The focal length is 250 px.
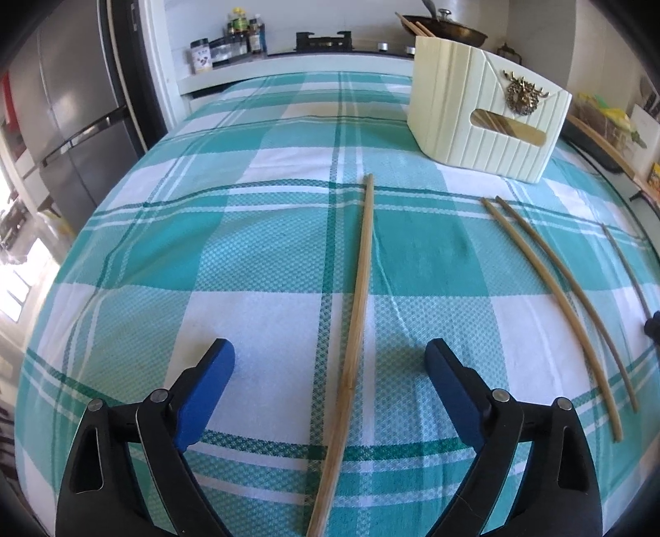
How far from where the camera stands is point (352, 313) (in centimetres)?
12.5

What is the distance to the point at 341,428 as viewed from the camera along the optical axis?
92mm

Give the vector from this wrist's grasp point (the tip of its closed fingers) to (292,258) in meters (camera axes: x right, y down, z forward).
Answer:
(-0.020, -0.043, 0.016)

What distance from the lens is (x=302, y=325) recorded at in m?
0.122

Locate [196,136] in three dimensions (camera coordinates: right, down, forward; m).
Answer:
(-0.180, -0.187, 0.278)

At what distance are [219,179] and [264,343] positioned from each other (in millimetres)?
159

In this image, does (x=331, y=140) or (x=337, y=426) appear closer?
(x=337, y=426)

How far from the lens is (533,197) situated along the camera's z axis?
0.625 feet

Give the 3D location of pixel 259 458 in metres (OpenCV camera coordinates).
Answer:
(-0.029, 0.078, 0.084)

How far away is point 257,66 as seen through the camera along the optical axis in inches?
18.41

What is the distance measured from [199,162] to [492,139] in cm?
29.3

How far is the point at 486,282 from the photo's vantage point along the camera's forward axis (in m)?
0.134

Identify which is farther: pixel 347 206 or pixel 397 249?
pixel 347 206

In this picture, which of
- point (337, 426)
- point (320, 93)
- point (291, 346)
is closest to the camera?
point (337, 426)

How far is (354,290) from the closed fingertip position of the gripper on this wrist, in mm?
30

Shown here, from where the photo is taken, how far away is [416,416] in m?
0.094

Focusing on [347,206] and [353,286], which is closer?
[353,286]

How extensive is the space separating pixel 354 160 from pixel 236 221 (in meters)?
0.117

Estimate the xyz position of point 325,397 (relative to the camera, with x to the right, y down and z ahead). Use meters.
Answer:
(-0.001, 0.054, 0.102)

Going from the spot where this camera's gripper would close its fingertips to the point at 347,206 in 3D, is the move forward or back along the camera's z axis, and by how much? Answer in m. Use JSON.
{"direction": "forward", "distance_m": 0.043}

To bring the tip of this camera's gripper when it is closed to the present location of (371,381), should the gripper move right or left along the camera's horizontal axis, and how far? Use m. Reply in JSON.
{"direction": "right", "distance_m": 0.020}

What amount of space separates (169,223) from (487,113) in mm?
286

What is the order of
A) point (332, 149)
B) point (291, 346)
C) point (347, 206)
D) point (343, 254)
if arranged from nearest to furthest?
point (291, 346), point (343, 254), point (347, 206), point (332, 149)

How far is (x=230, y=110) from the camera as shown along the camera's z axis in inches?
13.47

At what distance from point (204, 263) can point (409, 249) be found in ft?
0.417

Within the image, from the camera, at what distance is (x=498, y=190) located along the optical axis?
19.2 centimetres

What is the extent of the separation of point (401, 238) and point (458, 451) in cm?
12.6
